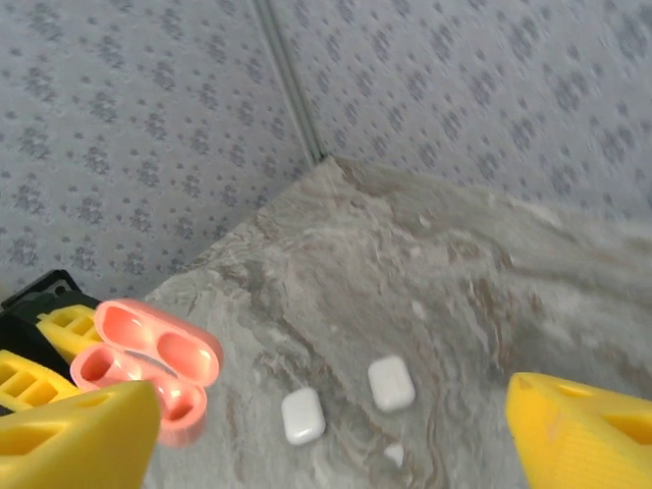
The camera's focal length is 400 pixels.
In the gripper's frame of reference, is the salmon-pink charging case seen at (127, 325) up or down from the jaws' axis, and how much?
You'd move 1.4 in down.
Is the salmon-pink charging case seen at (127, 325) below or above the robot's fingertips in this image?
The salmon-pink charging case seen at (127, 325) appears above the robot's fingertips in the image.
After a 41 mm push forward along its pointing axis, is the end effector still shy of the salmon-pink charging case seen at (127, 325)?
Yes
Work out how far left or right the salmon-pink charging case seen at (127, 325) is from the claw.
3.5 in left, approximately.
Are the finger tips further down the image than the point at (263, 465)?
No.
